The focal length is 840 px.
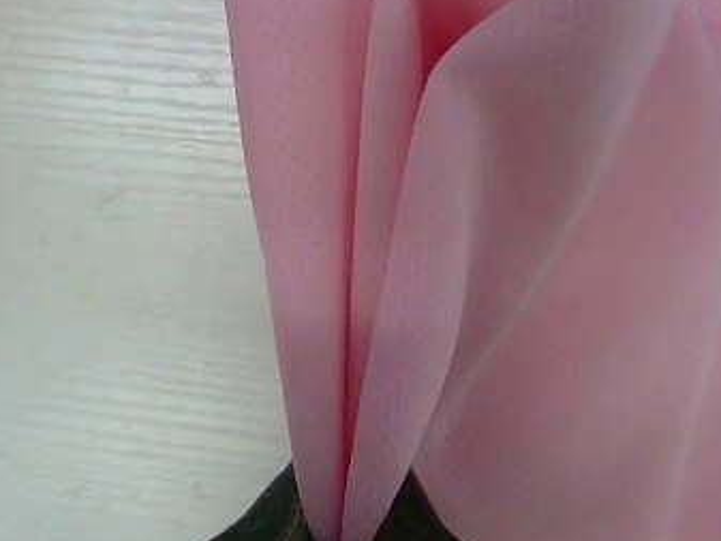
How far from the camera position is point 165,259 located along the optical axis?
0.717ft

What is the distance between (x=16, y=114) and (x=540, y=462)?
0.153 meters

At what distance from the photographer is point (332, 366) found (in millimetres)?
130

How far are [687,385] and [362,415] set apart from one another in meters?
0.110

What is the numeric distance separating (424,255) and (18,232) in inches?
5.08

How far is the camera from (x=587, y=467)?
0.195 metres

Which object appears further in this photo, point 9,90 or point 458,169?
point 9,90

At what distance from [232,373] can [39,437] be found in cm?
5.7

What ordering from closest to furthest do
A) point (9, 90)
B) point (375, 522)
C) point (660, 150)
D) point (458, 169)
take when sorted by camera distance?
point (375, 522) → point (458, 169) → point (660, 150) → point (9, 90)

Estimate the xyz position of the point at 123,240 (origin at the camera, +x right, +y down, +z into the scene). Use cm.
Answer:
(-6.1, -0.7, 21.8)

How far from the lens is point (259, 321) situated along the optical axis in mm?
220

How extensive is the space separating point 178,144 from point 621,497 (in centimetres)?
14.0

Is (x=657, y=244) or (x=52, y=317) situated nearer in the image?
(x=657, y=244)

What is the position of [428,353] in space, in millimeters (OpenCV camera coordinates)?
(11, 13, 133)

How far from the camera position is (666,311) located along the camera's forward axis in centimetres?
19.5

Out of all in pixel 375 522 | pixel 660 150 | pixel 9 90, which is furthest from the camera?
pixel 9 90

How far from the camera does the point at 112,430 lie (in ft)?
0.745

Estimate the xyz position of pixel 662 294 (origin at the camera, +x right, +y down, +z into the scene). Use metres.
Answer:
(0.071, 0.006, 0.194)

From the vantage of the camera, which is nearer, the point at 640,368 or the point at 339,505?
the point at 339,505

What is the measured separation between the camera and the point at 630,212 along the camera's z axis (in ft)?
0.617

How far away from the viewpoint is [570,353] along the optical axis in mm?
191

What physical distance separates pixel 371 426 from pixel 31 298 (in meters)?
0.132

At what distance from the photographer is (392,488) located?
0.382ft
